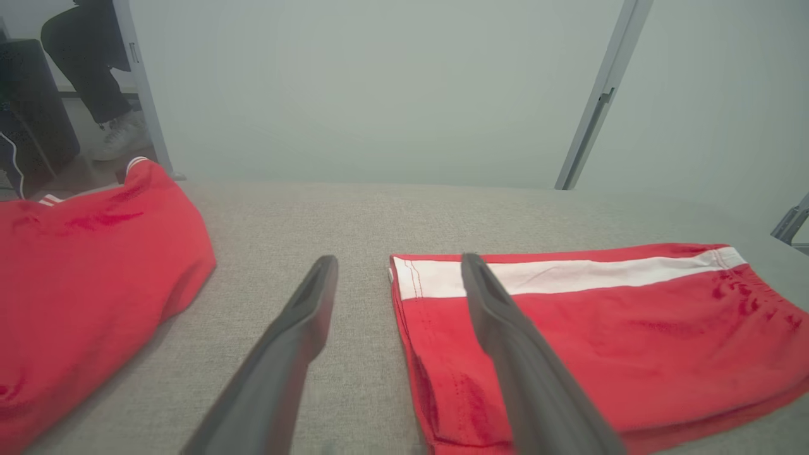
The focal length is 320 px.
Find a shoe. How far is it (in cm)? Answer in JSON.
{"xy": [127, 138], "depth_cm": 130.7}
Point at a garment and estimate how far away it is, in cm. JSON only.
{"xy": [672, 332], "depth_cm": 22.2}
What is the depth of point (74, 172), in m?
1.127
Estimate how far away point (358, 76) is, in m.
0.642
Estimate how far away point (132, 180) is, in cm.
29.3
